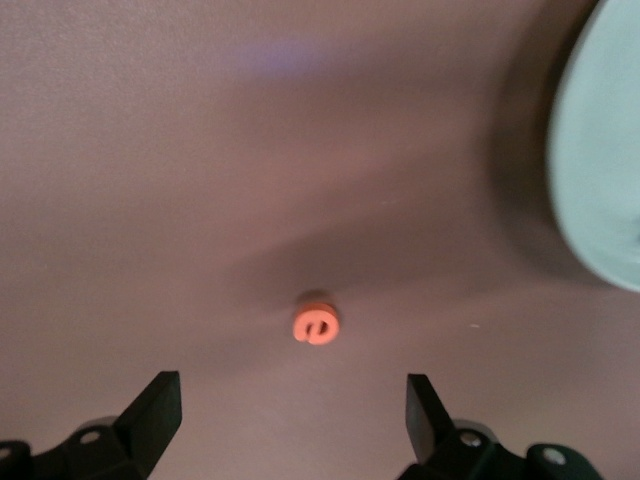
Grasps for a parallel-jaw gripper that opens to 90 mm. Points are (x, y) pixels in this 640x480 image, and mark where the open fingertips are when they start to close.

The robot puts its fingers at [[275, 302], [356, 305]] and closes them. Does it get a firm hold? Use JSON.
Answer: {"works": false, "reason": "slips"}

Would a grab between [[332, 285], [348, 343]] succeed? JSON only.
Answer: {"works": false, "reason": "slips"}

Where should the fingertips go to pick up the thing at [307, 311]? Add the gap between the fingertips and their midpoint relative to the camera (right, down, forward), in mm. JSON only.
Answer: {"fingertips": [[276, 324], [355, 318]], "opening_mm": 47, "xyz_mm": [-4, 47, 229]}

